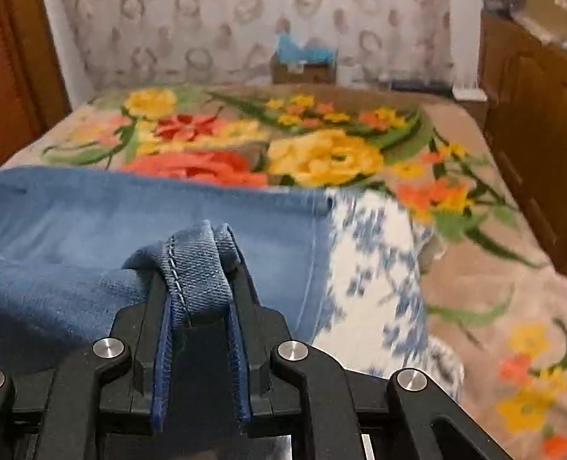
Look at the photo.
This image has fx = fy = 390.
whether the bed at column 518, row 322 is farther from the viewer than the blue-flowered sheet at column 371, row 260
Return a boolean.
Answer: True
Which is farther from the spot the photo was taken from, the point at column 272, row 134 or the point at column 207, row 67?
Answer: The point at column 207, row 67 is the farther one.
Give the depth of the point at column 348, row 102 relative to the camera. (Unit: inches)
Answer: I'd say 50.2 inches.
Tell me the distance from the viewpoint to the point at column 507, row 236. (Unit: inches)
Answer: Around 29.2 inches.
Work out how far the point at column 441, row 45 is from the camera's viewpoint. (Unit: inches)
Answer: The camera is 69.4 inches from the point at column 441, row 45.
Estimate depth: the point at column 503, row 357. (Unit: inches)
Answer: The depth is 20.7 inches.
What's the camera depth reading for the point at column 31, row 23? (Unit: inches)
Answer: It's 62.2 inches away.
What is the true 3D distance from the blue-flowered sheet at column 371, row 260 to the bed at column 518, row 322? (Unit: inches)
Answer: Approximately 16.4 inches.
